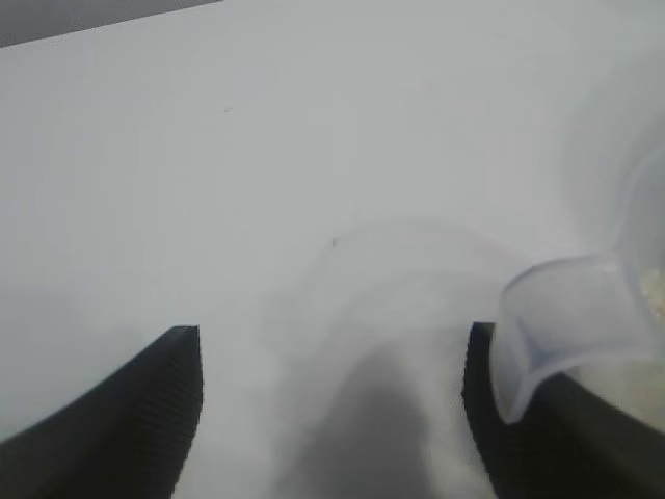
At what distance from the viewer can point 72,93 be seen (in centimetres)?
30.5

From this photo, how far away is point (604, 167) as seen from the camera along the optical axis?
215 mm

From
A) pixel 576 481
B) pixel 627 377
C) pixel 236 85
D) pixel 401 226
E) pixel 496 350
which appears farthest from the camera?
pixel 236 85

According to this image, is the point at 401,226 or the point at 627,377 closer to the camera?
the point at 627,377

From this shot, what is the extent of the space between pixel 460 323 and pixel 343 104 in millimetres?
133

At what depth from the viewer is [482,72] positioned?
26.8 cm

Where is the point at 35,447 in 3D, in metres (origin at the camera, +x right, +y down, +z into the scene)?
(-0.042, 0.028, 0.075)

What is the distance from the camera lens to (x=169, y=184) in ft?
0.800

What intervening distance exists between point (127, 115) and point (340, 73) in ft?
0.374

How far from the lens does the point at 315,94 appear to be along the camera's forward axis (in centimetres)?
27.5

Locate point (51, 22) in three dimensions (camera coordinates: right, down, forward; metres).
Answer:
(-0.217, -0.163, 0.408)

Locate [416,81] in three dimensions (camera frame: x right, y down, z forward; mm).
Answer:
(38, -79, 271)

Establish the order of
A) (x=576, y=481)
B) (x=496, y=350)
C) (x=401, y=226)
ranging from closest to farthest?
(x=576, y=481) → (x=496, y=350) → (x=401, y=226)

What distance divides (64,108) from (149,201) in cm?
10.2

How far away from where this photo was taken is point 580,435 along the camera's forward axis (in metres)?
0.077

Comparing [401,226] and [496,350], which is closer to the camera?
[496,350]

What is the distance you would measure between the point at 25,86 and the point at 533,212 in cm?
28.8

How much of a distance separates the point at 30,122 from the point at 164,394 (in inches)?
9.83

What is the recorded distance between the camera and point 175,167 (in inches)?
9.88

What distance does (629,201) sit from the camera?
8.01 inches

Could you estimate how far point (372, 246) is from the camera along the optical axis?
0.680 ft

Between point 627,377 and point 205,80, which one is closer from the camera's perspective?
point 627,377

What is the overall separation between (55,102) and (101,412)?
26.9 centimetres
